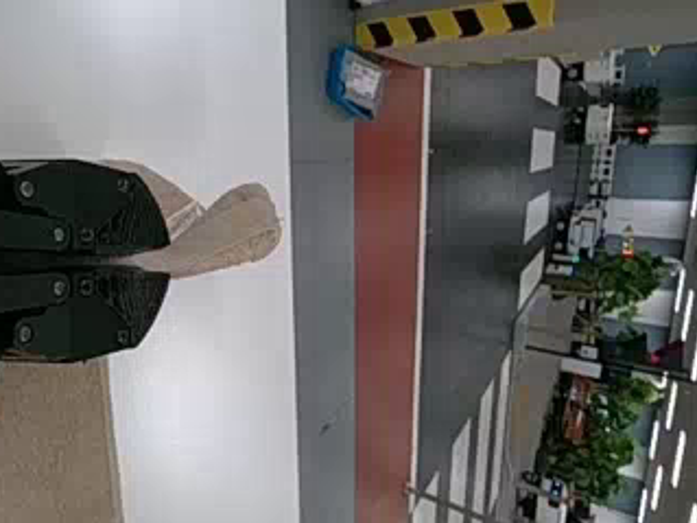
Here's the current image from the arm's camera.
Let me know the depth of pixel (427, 86). Report lengths in feet. No need to be exact. Digits only.
10
From the camera's point of view, is pixel (481, 200) more than 20 ft away? Return a boolean.
False
Please tell me the depth of pixel (416, 224) as seen from the camera. Report lengths in feet. No need to be exact. Digits only.
10
Give the depth of pixel (169, 20) relative to the camera. Report lengths in feet. No need to be exact. Digits only.
1
How much distance lies between pixel (169, 20) and pixel (363, 208), point to point, in feet? No need to be exact. Digits only.
7
